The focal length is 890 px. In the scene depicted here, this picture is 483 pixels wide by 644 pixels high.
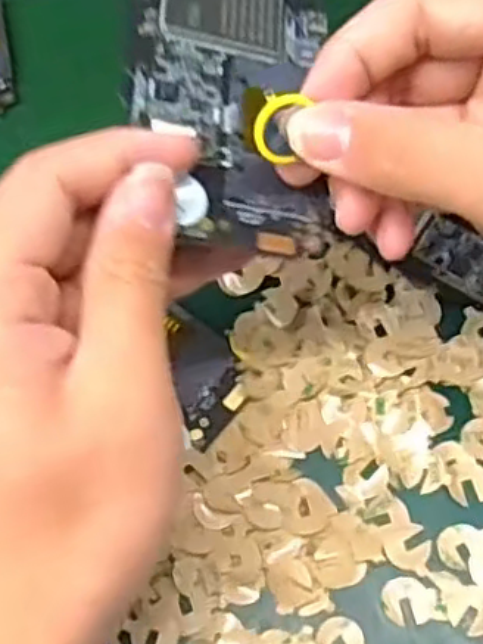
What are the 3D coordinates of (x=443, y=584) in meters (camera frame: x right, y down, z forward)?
(0.075, 0.097, 0.321)

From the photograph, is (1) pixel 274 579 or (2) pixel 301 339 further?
(2) pixel 301 339

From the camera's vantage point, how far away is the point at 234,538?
32.8 cm

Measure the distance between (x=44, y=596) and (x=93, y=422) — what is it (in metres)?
0.046

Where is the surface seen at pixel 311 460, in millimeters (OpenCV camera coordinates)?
(27, 54, 343)

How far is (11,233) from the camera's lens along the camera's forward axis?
0.225 m

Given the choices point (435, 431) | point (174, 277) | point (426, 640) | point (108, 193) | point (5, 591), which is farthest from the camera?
point (435, 431)

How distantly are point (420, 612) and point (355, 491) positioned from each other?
50 mm

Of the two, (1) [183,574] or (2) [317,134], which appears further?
(1) [183,574]

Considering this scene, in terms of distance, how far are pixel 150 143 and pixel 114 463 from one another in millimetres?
90

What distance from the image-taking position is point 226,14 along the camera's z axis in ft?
0.983

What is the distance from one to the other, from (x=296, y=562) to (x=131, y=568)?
0.107 m

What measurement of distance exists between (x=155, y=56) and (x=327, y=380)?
139 millimetres

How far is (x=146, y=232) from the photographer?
246 millimetres

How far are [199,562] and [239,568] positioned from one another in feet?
0.049

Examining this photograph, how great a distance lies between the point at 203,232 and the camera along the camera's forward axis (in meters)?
0.265

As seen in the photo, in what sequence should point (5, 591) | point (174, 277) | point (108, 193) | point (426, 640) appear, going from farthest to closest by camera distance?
point (426, 640) → point (174, 277) → point (108, 193) → point (5, 591)

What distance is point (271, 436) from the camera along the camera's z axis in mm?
346

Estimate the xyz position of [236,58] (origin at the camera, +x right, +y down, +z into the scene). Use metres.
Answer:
(-0.001, -0.085, 0.292)

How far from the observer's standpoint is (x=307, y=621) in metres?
0.317

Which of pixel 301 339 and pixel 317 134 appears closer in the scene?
pixel 317 134

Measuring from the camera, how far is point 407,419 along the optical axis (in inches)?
13.62

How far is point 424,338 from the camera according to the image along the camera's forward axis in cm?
35.9
